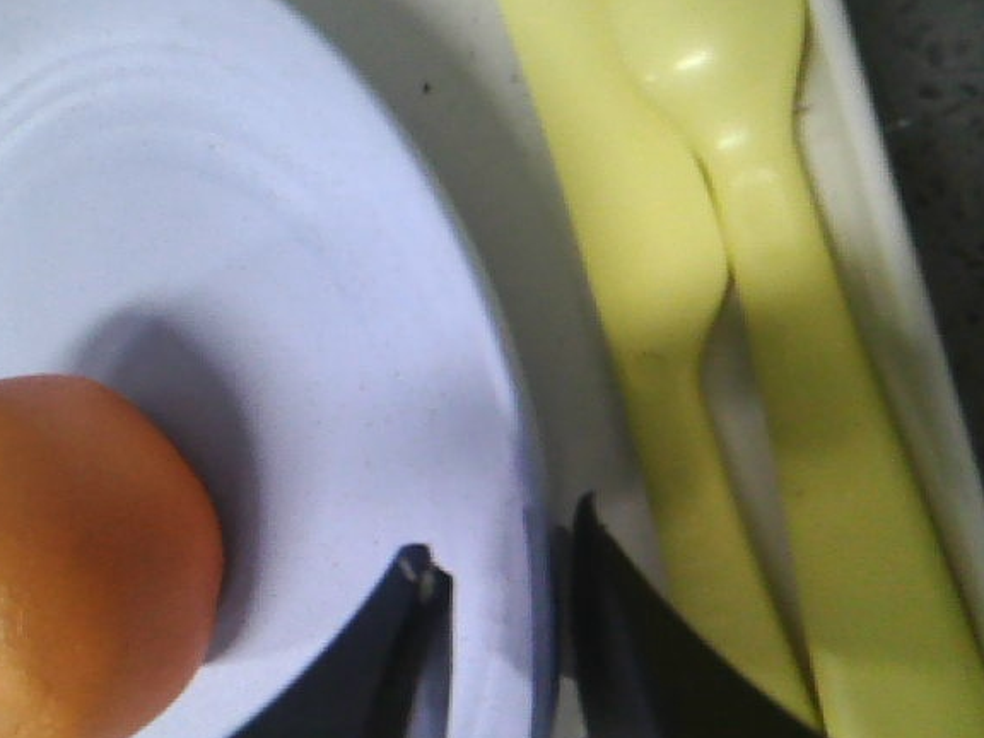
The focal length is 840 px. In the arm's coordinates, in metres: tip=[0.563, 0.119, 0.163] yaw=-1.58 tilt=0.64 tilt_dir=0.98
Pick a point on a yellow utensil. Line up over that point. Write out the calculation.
Yellow utensil: pixel (713, 50)
Spot straight below the gripper: (521, 598)
Offset right in the image ~ 0.023 m
Offset up in the image ~ 0.075 m
Image right, in the arm's axes = (cos(yaw), sin(yaw)) = (cos(-1.58), sin(-1.58)) = (-0.009, -1.000)
Image up, in the arm's axes = (-sin(yaw), cos(yaw)) = (1.000, -0.009)
Move = offset right * image right + offset up * image up = 0.023 * (-0.009, -1.000) + 0.075 * (1.000, -0.009) = (0.075, -0.024) m
Goal = tip + move = (0.563, 0.119) + (0.075, -0.024) = (0.638, 0.095) m
Distance to move = sqrt(0.075**2 + (-0.024)**2) = 0.079 m
Lined up before moving (within 0.02 m)? 0.079 >= 0.02, so no
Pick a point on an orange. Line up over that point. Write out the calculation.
Orange: pixel (87, 542)
Spot straight below the gripper: (521, 598)
Offset right in the image ~ -0.064 m
Offset up in the image ~ 0.006 m
Image right, in the arm's axes = (cos(yaw), sin(yaw)) = (cos(-1.58), sin(-1.58)) = (-0.009, -1.000)
Image up, in the arm's axes = (-sin(yaw), cos(yaw)) = (1.000, -0.009)
Move = offset right * image right + offset up * image up = -0.064 * (-0.009, -1.000) + 0.006 * (1.000, -0.009) = (0.007, 0.064) m
Goal = tip + move = (0.563, 0.119) + (0.007, 0.064) = (0.570, 0.183) m
Distance to move = sqrt(0.007**2 + 0.064**2) = 0.064 m
Lined up before moving (within 0.02 m)? 0.064 >= 0.02, so no
